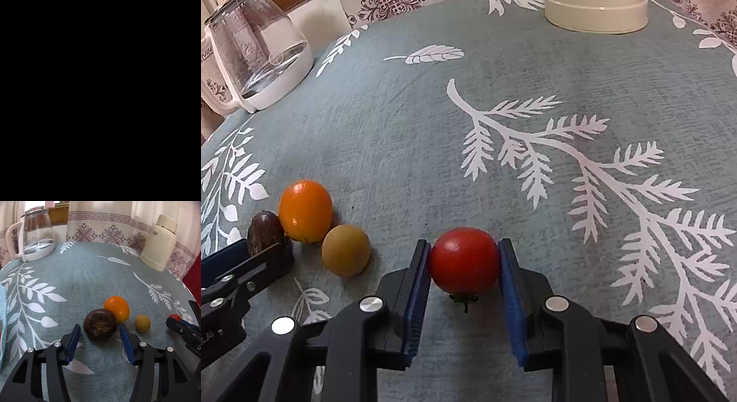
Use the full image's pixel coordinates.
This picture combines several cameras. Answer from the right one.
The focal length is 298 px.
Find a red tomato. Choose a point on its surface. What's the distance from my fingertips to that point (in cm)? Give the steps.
Where the fingertips would meet: at (466, 253), depth ≈ 12.9 cm
Red tomato: at (464, 261), depth ≈ 10.5 cm
Forward = object depth - fingertip depth = 10.5 - 12.9 = -2.4 cm
Right of the fingertips ≈ -0.1 cm
Down from the fingertips ≈ -0.4 cm
Total distance = sqrt(forward^2 + right^2 + down^2) = sqrt((-2.4)^2 + (-0.1)^2 + (-0.4)^2) = 2.4 cm
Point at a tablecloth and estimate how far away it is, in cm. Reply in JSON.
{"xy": [563, 85], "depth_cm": 20.4}
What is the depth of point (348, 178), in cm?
20.4
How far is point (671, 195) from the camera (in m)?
0.127
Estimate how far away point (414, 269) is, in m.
0.096
